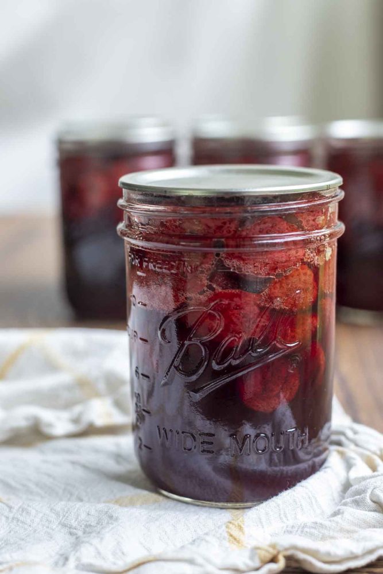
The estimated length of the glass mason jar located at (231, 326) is 127 millimeters.
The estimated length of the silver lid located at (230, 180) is 87 millimeters.
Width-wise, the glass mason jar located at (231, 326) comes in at 77 millimeters.
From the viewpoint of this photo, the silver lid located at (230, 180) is 468 millimeters away.
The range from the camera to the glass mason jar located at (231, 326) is 433 millimeters.
